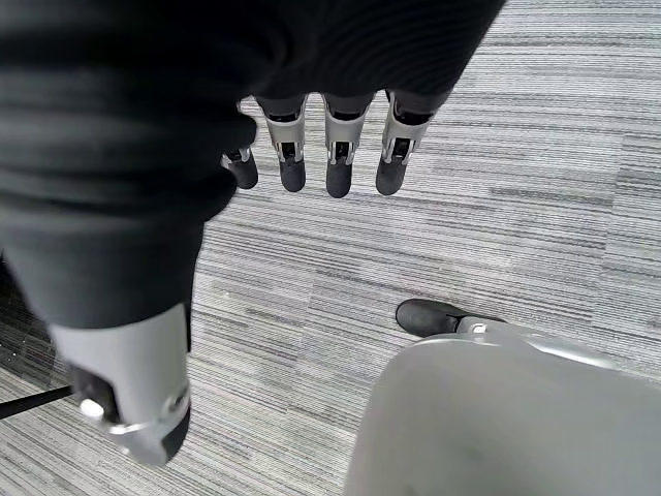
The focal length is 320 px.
[INFO] the spot at pixel (494, 81) depth: 57.0 cm.
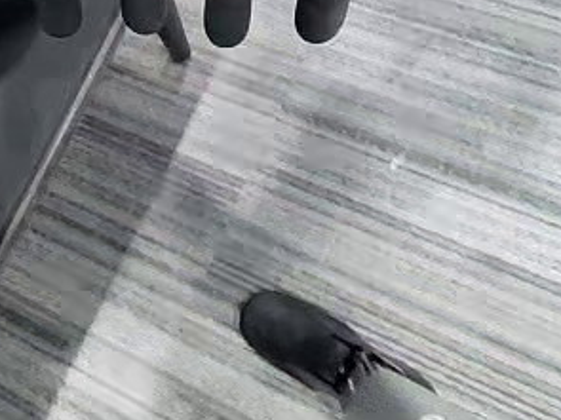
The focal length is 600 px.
[INFO] the spot at pixel (82, 287) depth: 61.9 cm.
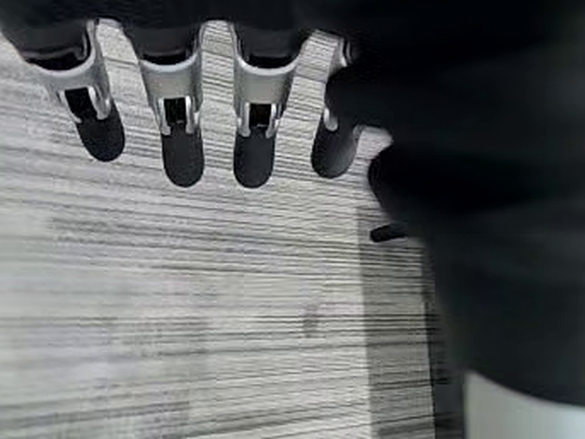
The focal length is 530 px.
[INFO] the spot at pixel (393, 137) depth: 6.6 cm.
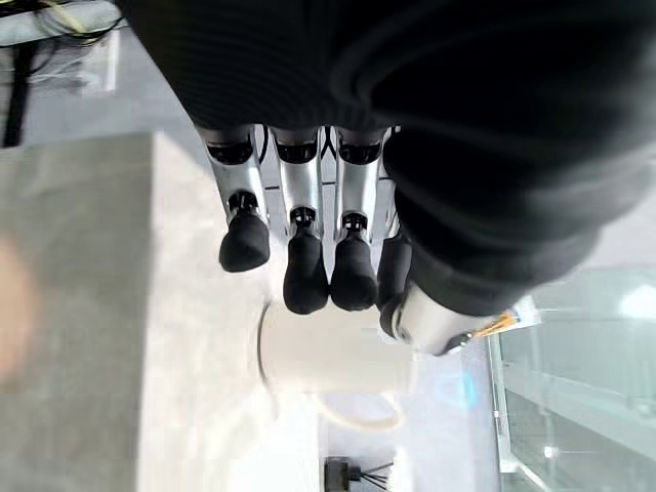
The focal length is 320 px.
[INFO] the spot at pixel (66, 192) depth: 18.6 cm.
